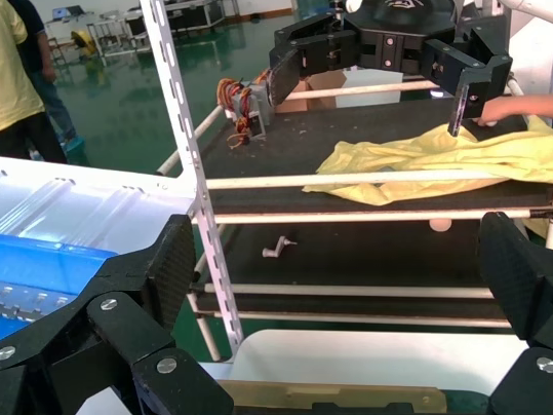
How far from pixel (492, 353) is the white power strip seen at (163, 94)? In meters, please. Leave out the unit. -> not visible
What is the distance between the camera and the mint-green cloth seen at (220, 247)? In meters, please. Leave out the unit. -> not in frame
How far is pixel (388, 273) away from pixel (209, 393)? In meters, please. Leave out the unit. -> 1.407
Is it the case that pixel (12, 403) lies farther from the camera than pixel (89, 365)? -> nope
